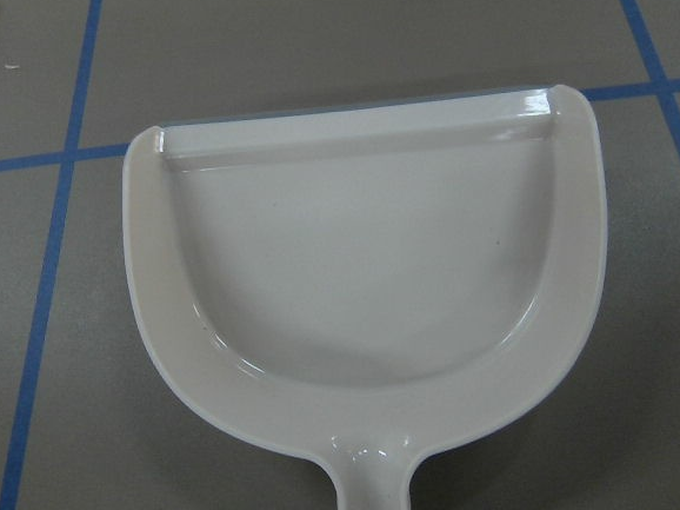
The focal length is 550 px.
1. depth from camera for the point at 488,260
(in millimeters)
288
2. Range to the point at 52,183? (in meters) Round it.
0.37
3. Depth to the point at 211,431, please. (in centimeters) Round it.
29
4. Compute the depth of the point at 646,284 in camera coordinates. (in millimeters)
296
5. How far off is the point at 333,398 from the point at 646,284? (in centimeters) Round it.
18
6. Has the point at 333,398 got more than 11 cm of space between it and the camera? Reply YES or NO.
YES.
